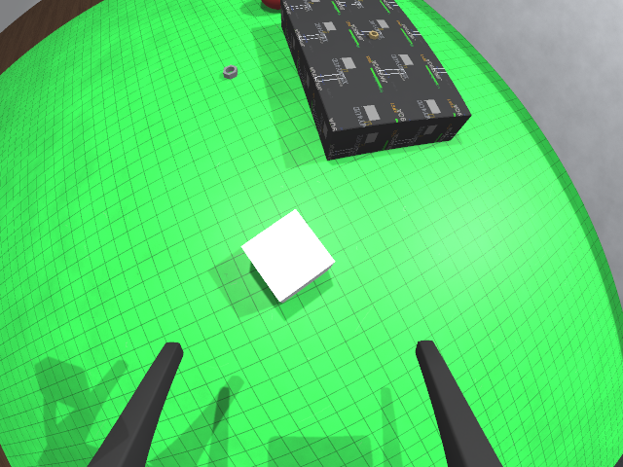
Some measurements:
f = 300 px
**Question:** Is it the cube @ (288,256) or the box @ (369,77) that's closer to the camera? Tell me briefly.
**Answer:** Looking at the cube @ (288,256) and the box @ (369,77), the camera sits closer to the cube.

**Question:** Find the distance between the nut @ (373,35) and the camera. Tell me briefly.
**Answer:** Seen from the camera, the nut @ (373,35) lies at a depth of 267 mm.

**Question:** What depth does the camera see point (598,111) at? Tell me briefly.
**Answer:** Point (598,111) is at a depth of 294 mm.

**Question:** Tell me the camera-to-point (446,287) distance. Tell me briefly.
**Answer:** The depth of point (446,287) is 263 mm.

